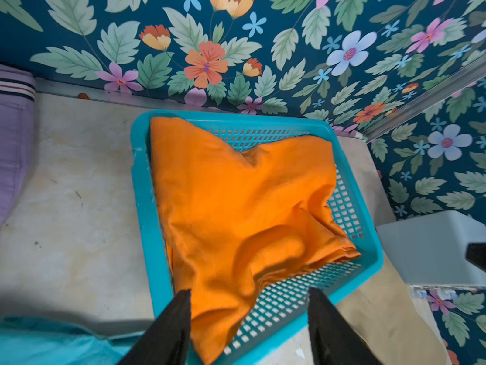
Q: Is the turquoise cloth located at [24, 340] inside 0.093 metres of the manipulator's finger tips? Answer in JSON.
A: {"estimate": false}
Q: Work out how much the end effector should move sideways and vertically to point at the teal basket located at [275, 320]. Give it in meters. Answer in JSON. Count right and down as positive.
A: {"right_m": 0.02, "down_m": 0.14}
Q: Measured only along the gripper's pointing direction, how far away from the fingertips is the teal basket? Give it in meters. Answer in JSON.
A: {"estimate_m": 0.07}
